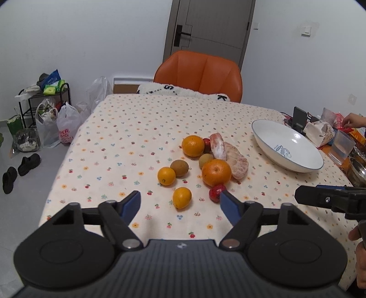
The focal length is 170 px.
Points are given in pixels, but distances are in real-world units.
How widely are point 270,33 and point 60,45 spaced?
2116 millimetres

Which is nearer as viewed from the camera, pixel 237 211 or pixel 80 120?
pixel 237 211

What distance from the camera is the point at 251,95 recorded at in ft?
5.228

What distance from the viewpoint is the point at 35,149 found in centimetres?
120.8

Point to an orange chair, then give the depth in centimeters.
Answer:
(199, 76), 89.2 centimeters

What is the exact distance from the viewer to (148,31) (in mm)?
1346

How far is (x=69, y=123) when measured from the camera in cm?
121.5

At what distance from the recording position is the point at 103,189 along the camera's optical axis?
0.700 ft

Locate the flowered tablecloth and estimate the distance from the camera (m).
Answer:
[128, 137], 0.325 m

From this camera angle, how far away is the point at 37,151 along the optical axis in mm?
1234

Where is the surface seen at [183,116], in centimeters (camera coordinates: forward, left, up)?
(44.6, -0.4, 9.7)

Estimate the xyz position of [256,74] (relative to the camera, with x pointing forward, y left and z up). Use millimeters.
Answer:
(1483, -759, 799)

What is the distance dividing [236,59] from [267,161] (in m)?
1.774

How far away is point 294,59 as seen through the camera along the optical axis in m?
0.978

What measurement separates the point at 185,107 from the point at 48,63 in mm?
1828

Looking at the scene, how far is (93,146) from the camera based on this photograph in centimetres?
28.3

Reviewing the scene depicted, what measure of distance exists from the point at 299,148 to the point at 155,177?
0.391 meters

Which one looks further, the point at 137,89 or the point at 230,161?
the point at 137,89

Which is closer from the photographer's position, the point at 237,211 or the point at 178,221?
the point at 237,211
